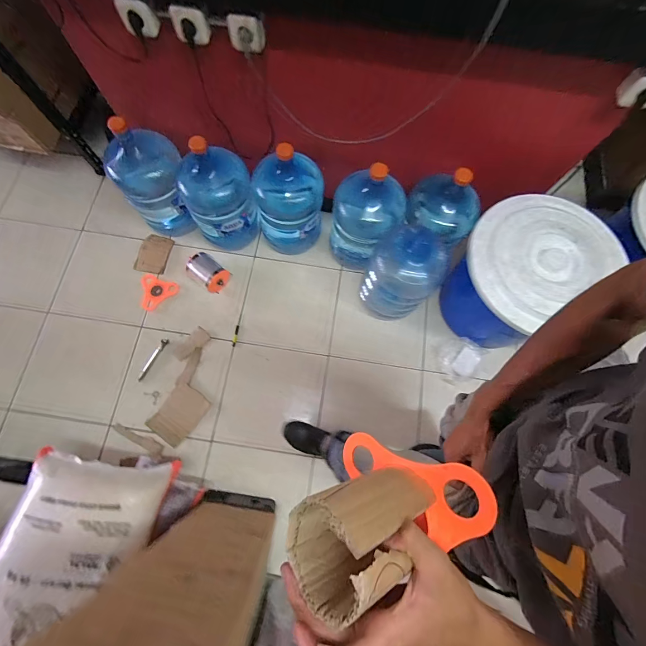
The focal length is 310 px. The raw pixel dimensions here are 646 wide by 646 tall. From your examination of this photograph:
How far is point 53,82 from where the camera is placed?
4.073 feet

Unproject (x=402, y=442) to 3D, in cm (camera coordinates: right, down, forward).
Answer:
(32.1, 48.1, 126.5)

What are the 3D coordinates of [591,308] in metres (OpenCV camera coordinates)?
(0.316, -0.017, 0.369)

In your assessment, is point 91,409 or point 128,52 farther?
point 91,409

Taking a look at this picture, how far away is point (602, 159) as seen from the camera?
132.1 centimetres

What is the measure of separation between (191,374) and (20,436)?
26.91 inches

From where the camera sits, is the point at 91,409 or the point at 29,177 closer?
the point at 91,409

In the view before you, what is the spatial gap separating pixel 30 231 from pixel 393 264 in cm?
180.9

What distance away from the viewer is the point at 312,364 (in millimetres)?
1341

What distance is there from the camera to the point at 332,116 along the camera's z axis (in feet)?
3.415

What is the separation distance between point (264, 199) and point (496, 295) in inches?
35.07

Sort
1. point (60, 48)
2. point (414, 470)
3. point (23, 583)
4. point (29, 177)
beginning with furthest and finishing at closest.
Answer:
1. point (29, 177)
2. point (60, 48)
3. point (23, 583)
4. point (414, 470)

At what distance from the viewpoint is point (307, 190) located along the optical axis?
128.0cm

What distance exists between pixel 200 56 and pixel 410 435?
1474 mm

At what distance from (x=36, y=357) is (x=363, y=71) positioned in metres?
1.681

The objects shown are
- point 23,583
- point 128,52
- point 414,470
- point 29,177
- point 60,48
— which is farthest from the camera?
point 29,177

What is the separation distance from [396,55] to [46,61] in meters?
1.303

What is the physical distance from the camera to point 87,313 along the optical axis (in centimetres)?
140.8

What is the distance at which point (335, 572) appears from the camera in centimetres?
26.2

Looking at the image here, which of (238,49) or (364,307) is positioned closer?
(238,49)

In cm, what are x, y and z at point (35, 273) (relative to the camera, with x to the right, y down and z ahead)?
(-142.0, -24.7, 155.1)

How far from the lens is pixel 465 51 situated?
0.835 meters

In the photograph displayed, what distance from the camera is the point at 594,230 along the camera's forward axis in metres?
1.059
